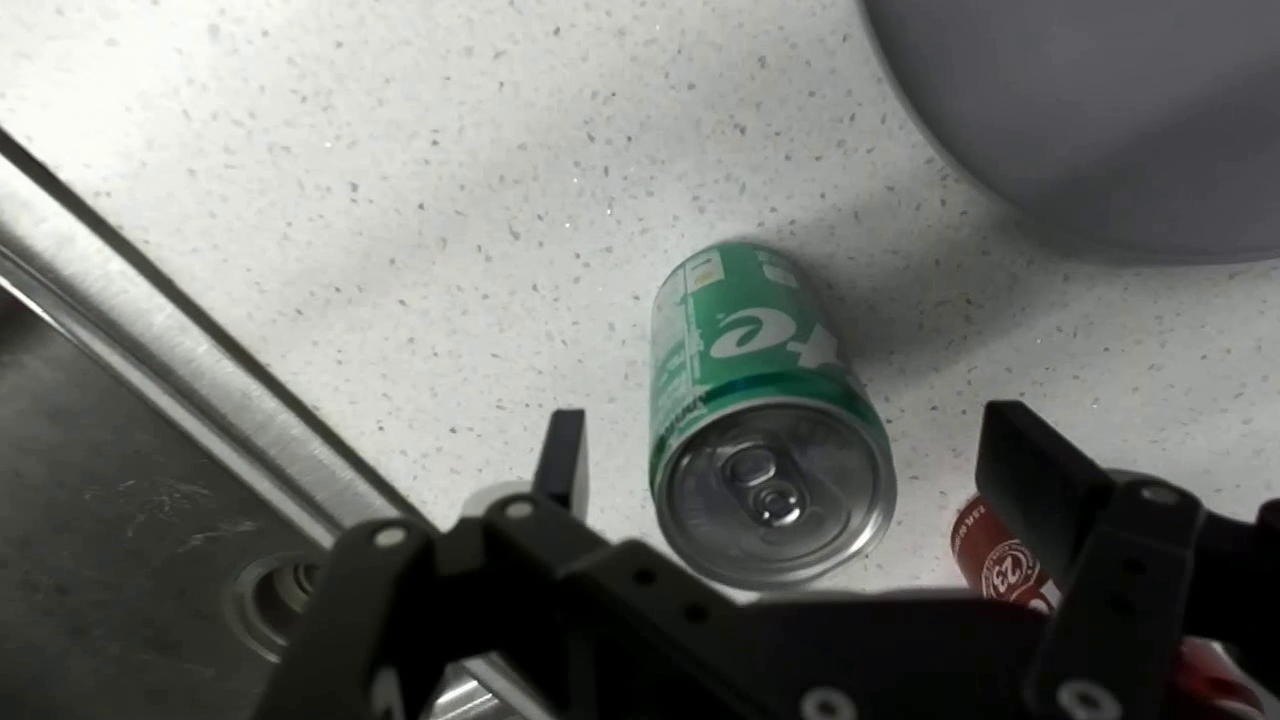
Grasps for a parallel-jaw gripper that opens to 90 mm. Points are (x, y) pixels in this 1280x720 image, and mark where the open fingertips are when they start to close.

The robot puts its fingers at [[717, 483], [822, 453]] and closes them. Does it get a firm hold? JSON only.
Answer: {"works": false, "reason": "too_narrow"}

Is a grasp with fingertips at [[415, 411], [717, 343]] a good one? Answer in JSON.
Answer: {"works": false, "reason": "finger_hits_object"}

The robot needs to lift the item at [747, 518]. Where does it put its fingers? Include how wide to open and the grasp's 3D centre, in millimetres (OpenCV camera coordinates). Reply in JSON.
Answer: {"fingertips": [[610, 455], [906, 384]], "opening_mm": 77, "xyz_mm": [28, 18, 187]}

